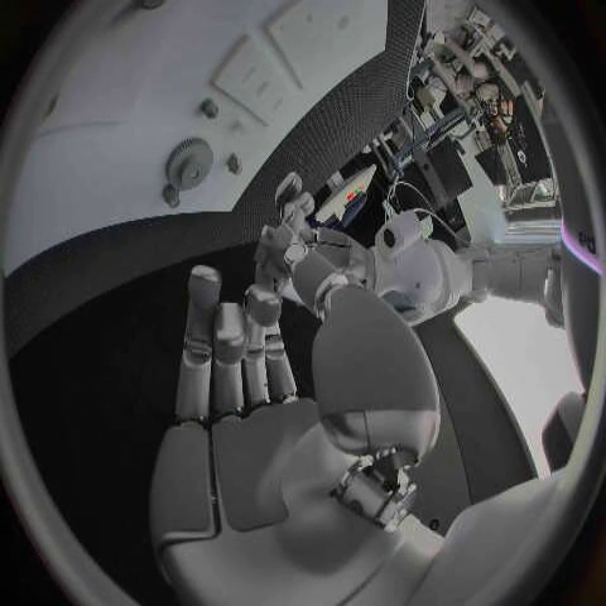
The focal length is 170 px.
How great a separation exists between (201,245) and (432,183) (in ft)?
4.052

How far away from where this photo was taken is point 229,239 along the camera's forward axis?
0.424m

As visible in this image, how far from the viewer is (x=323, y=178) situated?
52.4cm

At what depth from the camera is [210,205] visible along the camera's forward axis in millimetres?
255

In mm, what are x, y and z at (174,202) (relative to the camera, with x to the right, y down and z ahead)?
(-153, -99, 163)

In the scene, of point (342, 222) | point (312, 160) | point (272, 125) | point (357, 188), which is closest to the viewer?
point (272, 125)

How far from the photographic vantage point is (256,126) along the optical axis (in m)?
0.183

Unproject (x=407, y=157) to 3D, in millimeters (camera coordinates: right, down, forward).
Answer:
(728, -776, 832)

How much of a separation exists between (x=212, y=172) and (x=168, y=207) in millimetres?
75

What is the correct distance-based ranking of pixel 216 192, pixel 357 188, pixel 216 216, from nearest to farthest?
pixel 216 192, pixel 216 216, pixel 357 188

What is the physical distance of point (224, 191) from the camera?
9.95 inches

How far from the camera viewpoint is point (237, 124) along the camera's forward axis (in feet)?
0.522

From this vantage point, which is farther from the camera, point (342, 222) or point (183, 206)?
point (342, 222)

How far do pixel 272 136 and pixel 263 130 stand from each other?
0.027m

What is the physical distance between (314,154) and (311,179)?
0.378 ft

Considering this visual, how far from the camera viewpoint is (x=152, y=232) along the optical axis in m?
0.191

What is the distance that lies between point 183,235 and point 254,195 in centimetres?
16.6

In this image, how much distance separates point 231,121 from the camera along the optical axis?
15.0 cm

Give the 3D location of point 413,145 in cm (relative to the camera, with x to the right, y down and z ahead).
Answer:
(70.8, -77.0, 72.4)

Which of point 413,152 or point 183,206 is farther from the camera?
point 413,152

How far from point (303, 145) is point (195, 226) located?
0.255 m

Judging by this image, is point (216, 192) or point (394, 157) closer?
point (216, 192)

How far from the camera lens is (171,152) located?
12.4 centimetres
